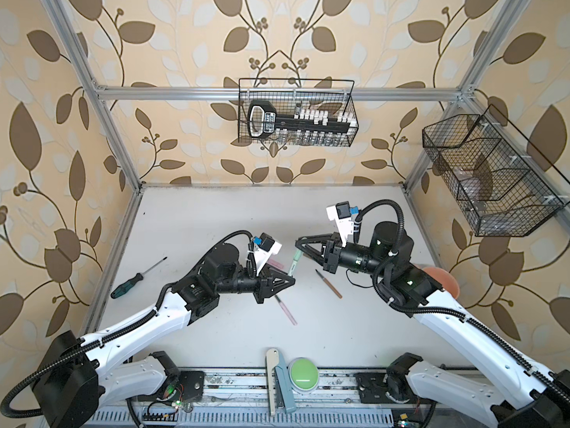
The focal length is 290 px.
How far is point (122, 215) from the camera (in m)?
1.176
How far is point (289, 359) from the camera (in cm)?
80.1
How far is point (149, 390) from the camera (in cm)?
61.9
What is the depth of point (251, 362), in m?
0.796
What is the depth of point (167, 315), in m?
0.521
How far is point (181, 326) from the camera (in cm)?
54.8
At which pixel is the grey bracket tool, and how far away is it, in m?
(276, 368), 0.750 m
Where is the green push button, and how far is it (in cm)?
(304, 373), 75.0 cm
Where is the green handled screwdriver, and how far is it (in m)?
(130, 284), 0.920 m
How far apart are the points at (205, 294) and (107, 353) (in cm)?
19.5
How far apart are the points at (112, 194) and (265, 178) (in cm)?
60.8
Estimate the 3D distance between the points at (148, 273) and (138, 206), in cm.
32.6
